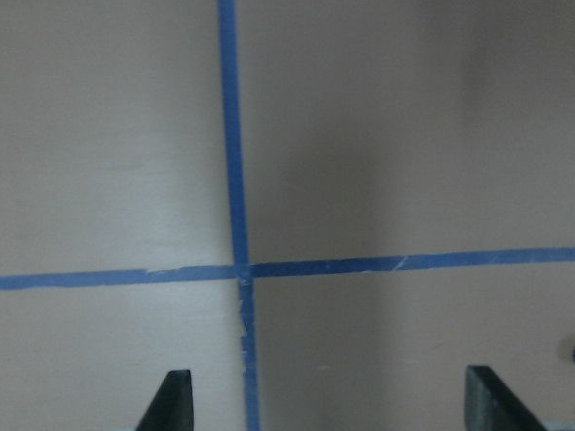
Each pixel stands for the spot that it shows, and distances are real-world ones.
Point (468, 400) lies at a distance from point (274, 27) of about 21.7 cm.
In terms of distance to the camera, between point (468, 400) and point (274, 27) the larger belongs to point (274, 27).
Taking depth into account, point (568, 21) and point (13, 44) are 32.6 cm apart.
The camera sees point (562, 168) at a depth of 28.0 cm.
Measured from the camera, point (568, 21) is 26.0 cm away.
The camera is separated from point (432, 398) by 31.9 cm.
As far as I can tell, point (13, 44) is 26.3 cm from the camera.
